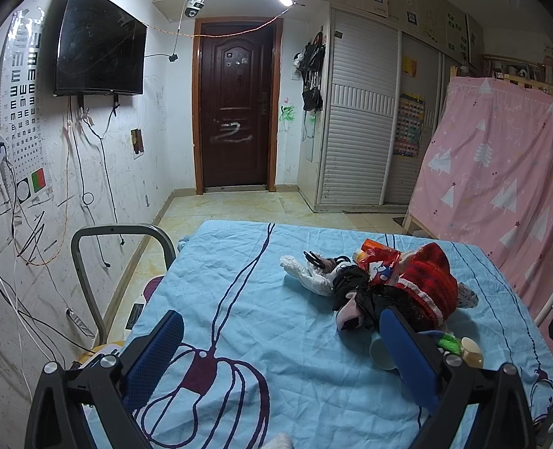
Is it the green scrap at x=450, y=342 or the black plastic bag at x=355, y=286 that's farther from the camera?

black plastic bag

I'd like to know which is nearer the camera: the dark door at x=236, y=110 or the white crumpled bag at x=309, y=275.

white crumpled bag

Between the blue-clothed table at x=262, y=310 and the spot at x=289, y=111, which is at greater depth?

spot at x=289, y=111

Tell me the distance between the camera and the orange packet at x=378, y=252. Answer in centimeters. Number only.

27

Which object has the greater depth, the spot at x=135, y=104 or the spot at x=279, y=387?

spot at x=135, y=104

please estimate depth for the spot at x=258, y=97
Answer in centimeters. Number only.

232

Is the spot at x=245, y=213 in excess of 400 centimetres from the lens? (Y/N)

N

